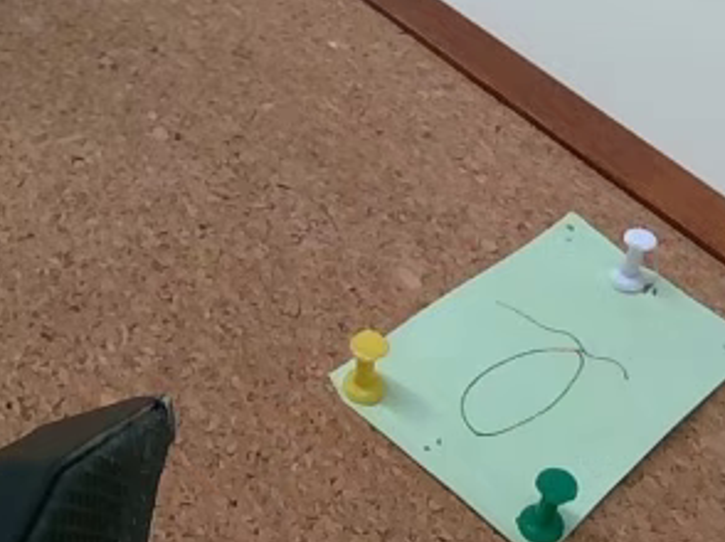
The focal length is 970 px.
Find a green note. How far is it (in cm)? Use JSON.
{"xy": [546, 383], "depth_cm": 18.0}
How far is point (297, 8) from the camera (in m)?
0.257
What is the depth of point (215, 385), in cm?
16.9
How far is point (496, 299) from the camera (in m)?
0.193
